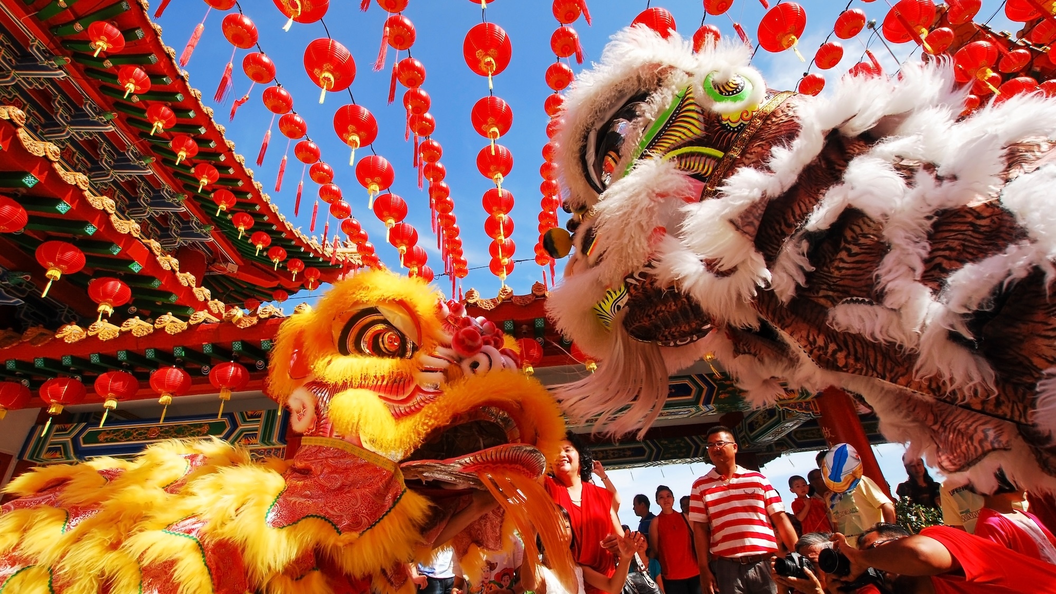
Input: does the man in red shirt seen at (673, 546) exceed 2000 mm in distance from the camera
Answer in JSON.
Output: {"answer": true}
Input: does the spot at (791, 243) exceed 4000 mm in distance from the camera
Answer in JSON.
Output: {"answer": false}
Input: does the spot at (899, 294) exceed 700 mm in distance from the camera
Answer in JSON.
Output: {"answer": true}
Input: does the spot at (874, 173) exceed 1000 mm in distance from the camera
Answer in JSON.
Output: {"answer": true}
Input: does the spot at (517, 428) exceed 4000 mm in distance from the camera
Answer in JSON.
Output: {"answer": false}
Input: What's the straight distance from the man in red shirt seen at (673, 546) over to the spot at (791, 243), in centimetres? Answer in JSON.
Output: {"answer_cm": 409.2}
